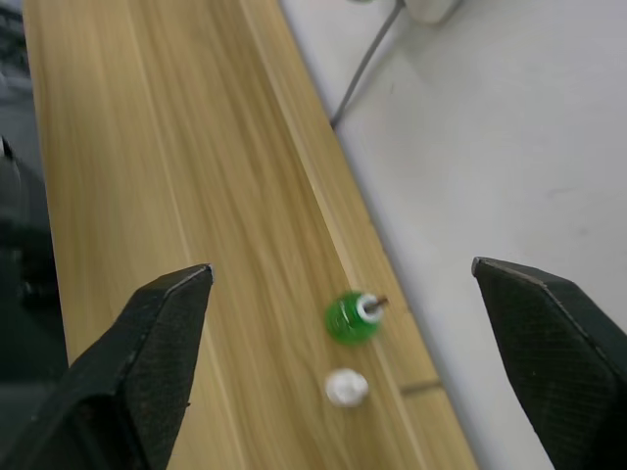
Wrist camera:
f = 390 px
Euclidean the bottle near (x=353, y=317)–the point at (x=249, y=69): 316 mm.
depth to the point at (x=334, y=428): 310 mm.
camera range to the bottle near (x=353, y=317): 315 mm.
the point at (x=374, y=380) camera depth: 338 mm.
